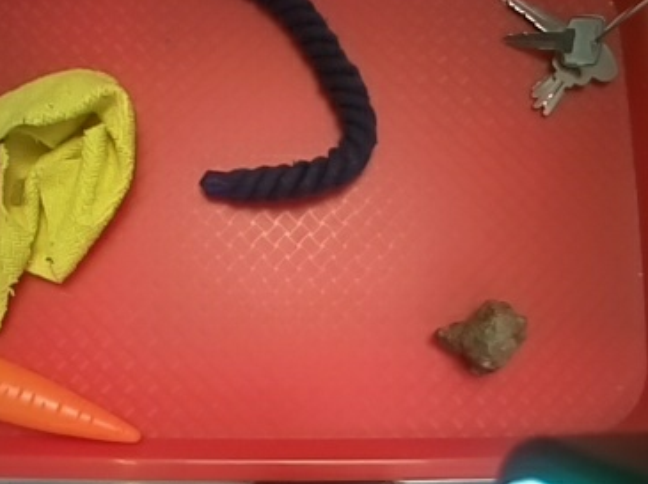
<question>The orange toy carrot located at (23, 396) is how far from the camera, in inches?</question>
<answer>About 11.1 in.</answer>
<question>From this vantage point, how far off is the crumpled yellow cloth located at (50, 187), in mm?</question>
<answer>Around 297 mm.</answer>
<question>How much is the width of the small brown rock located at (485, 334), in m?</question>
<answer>Maybe 0.030 m.</answer>
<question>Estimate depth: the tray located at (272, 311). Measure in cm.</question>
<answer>Depth: 30.0 cm.</answer>
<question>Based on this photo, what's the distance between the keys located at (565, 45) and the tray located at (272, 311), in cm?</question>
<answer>Close to 21.3 cm.</answer>
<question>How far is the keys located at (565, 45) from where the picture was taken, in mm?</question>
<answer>Roughly 305 mm.</answer>
